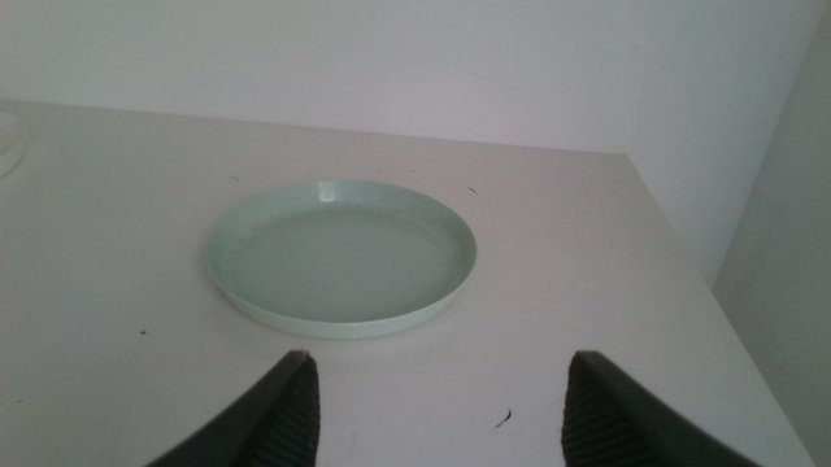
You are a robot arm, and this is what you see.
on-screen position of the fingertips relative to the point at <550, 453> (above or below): above
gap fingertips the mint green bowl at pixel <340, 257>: 12.0 in
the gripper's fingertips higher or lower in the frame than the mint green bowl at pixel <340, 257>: lower
